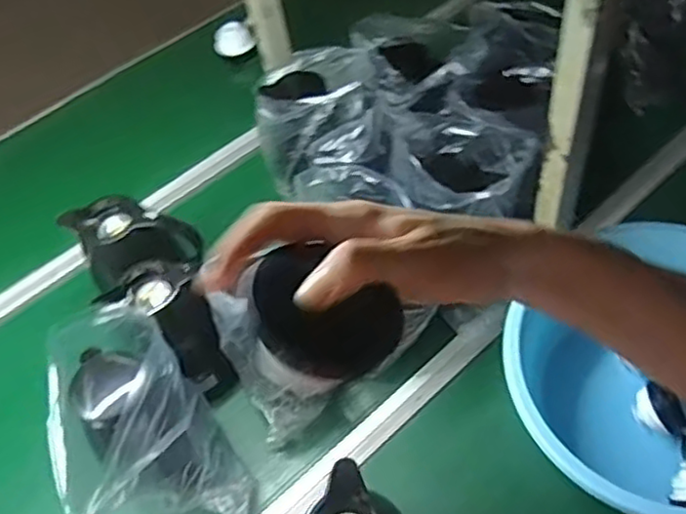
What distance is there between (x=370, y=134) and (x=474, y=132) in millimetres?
128

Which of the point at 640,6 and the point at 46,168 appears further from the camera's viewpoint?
the point at 46,168

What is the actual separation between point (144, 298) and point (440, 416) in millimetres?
427

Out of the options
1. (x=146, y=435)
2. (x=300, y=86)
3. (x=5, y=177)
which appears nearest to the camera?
(x=146, y=435)

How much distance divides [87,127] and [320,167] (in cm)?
62.6

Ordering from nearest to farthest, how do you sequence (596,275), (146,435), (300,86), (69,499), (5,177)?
(596,275) < (69,499) < (146,435) < (300,86) < (5,177)

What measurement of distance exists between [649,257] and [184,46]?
887mm

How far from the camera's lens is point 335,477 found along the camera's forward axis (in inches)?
24.99

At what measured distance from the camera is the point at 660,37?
3.394 feet

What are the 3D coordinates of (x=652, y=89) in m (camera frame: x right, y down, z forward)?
(0.494, -0.268, 1.062)

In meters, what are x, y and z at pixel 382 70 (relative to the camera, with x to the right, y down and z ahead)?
(0.054, -0.252, 0.929)

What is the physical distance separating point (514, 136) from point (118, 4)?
83.6cm

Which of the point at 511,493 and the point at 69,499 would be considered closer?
the point at 69,499

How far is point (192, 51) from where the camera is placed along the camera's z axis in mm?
1263

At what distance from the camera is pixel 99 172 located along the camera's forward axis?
4.278 feet

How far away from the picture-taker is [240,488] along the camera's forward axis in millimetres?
815

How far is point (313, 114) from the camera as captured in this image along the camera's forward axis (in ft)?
3.007

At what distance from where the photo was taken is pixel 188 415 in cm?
72.7

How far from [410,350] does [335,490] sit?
0.313 meters

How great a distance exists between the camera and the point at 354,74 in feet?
3.078

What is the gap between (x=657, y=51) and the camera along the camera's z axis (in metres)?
1.041

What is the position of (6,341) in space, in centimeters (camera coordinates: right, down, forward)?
(-42.3, 10.8, 89.2)
